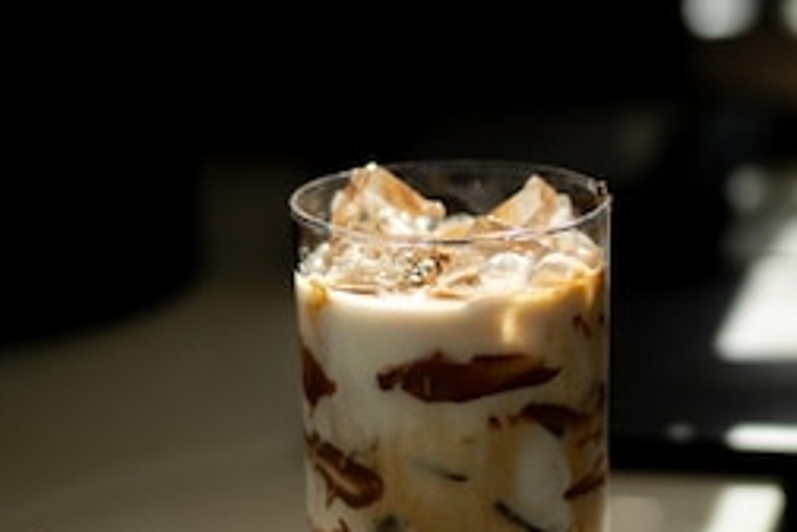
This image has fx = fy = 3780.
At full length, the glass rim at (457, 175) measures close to 8.0 cm.
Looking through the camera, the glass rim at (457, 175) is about 97.0 cm away.
